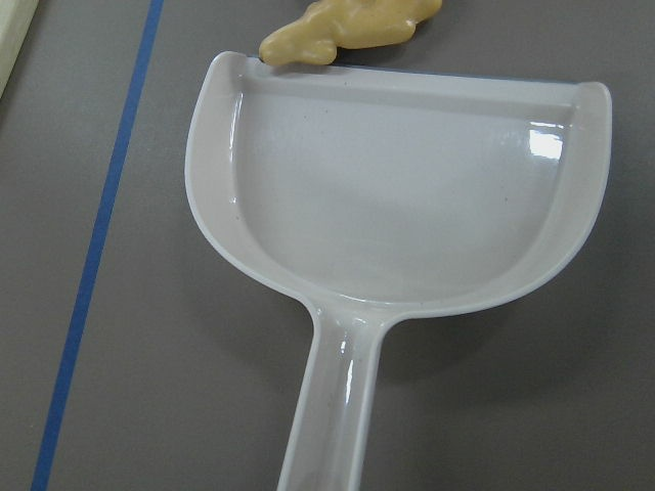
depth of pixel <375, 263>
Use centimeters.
28.2
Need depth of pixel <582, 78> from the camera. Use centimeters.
29.3
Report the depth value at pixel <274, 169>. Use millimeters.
305
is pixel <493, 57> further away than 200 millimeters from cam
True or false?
True.
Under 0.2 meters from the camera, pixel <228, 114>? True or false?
False.
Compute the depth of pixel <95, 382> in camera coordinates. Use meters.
0.289
